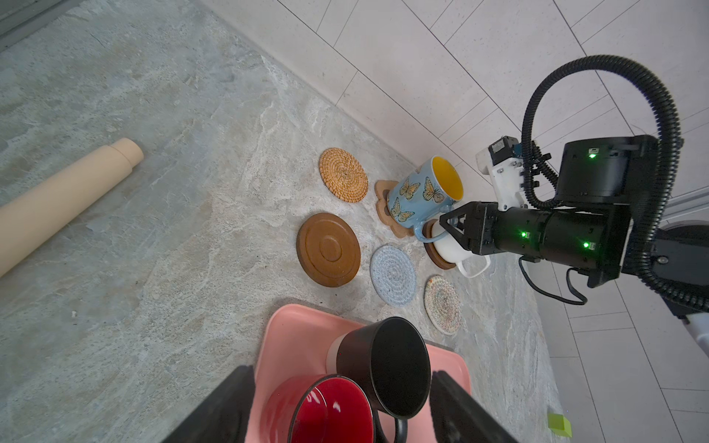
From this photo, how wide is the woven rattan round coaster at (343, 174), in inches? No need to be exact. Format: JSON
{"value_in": 4}
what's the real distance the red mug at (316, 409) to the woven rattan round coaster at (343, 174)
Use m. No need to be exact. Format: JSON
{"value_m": 0.34}
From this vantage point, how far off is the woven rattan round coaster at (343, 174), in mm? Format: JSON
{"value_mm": 461}
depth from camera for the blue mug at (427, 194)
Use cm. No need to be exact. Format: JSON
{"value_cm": 42}
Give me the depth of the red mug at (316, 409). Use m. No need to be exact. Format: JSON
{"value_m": 0.29}
